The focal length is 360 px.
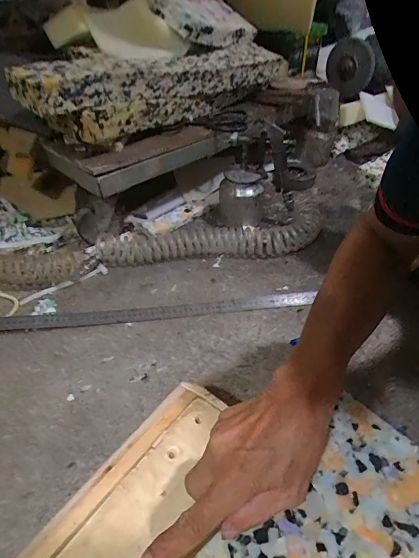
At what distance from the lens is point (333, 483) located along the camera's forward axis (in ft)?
1.075

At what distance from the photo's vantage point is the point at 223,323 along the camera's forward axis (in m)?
0.632

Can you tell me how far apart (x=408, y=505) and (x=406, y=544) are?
30mm

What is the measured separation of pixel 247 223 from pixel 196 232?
12.5 centimetres

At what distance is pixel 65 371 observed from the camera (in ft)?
1.829

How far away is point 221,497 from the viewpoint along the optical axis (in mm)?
252

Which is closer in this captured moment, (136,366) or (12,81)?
(136,366)

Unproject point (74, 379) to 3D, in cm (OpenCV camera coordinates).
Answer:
(-20.3, 15.2, 54.7)

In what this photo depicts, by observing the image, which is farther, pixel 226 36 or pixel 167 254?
pixel 226 36

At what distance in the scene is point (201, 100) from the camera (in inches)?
34.09

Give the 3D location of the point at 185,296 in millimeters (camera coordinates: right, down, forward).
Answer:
(-46, 33, 684)

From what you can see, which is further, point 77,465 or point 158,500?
point 77,465

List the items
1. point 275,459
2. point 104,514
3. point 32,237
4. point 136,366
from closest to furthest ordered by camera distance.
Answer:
point 275,459, point 104,514, point 136,366, point 32,237

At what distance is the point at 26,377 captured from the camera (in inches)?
21.78

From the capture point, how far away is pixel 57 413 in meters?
0.508

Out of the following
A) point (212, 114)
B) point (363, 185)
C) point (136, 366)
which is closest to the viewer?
point (136, 366)

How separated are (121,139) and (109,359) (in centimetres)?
43.0

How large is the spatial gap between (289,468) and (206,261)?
0.537 metres

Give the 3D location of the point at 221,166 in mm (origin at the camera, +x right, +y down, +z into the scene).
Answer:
(31, -299, 966)

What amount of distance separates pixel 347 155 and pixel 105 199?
2.757 ft

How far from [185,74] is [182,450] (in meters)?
0.750

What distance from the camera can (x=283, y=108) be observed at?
96.8 centimetres

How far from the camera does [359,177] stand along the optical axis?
3.413 feet
